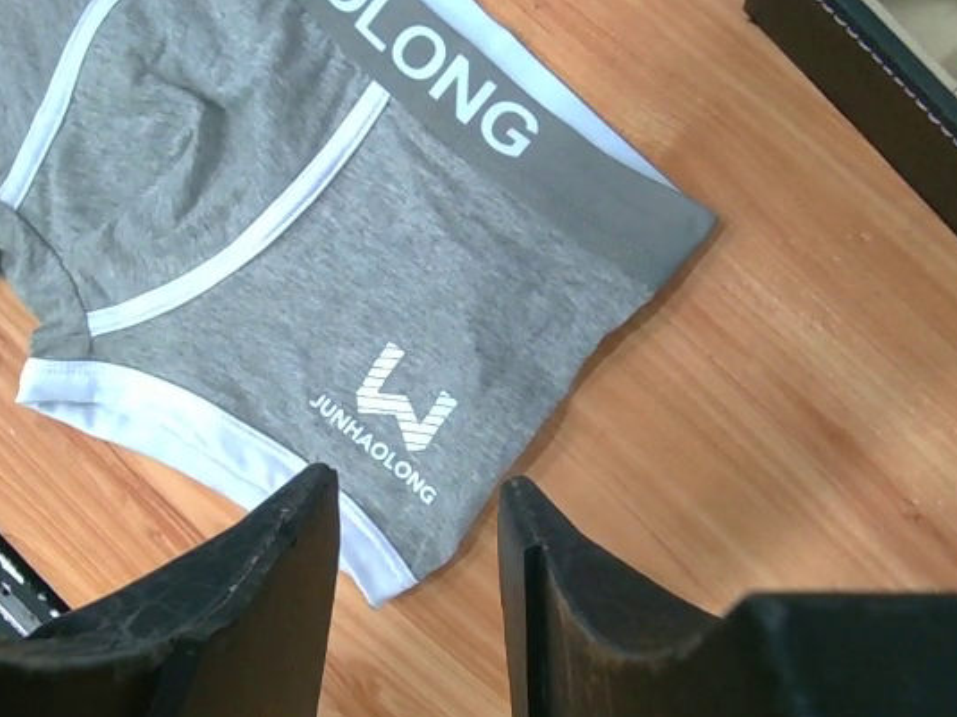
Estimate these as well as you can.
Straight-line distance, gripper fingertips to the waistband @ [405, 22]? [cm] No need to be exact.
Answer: 19 cm.
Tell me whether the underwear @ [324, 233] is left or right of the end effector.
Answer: Left.
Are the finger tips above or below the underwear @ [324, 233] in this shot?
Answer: Below.
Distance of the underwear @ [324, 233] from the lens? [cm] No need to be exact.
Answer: 28 cm.
